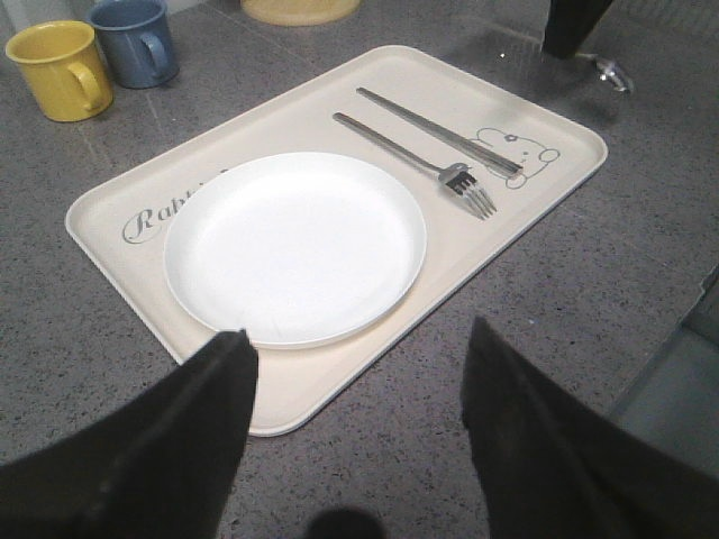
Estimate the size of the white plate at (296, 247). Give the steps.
True span ≈ 18.1 cm
Opposite edges: (165, 250), (425, 250)
Apparent span = 425 - 165 = 260 px
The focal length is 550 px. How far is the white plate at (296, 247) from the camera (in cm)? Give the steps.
Distance from the camera = focal length · true span / apparent span = 550 · 18.1 / 260 = 38.3 cm
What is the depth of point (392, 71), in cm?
57.2
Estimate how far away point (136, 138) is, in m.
0.507
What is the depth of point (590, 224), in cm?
41.9
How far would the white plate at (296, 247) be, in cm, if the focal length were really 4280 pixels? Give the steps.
Distance from the camera = focal length · true span / apparent span = 4280 · 18.1 / 260 = 298.0 cm
